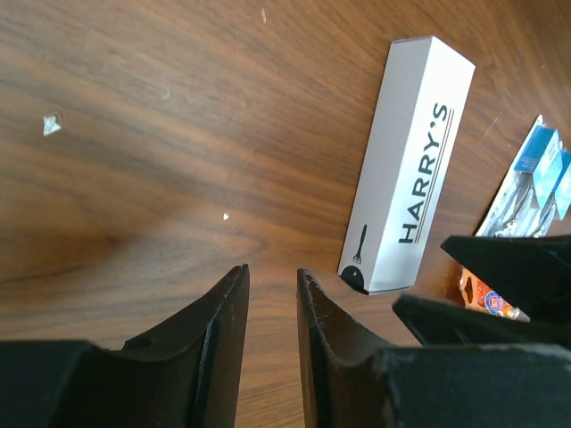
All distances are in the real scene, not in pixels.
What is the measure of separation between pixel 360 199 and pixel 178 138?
0.433ft

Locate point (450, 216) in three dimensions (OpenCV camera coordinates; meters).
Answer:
(0.159, -0.001, 0.347)

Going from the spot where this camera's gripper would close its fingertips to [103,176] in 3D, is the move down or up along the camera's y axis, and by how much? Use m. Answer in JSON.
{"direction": "up", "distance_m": 0.042}

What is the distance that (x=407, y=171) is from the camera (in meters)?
0.22

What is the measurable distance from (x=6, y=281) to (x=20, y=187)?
38mm

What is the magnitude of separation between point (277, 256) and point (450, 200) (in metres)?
0.21

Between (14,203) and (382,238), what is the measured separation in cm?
19.2

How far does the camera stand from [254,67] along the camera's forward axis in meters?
0.18

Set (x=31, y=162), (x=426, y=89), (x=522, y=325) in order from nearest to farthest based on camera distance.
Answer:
(x=31, y=162)
(x=522, y=325)
(x=426, y=89)

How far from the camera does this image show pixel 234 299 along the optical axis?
0.350ft

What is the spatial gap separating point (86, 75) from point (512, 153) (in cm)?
43.2

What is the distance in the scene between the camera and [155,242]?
6.63 inches

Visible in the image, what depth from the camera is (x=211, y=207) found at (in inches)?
7.15

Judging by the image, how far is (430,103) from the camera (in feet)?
0.72

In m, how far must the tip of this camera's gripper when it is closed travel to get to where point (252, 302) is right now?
0.08

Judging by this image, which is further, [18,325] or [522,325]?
[522,325]

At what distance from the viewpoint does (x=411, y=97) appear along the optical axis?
21.6 cm

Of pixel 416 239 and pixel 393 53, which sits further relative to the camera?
pixel 416 239

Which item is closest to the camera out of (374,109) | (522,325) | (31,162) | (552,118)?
(31,162)

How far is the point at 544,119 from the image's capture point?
0.43 meters

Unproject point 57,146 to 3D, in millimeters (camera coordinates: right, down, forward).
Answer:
(-91, -27, 134)

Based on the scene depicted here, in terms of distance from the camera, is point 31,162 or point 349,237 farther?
point 349,237

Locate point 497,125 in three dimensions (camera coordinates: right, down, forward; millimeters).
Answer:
(214, -95, 358)

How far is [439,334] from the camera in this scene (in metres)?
0.19

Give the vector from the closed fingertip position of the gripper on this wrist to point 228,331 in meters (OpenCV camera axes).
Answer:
(-0.009, 0.008, -0.051)

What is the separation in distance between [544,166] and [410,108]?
0.30 meters

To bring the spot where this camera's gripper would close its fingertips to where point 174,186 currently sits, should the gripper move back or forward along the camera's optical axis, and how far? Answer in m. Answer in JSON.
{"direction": "forward", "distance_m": 0.019}
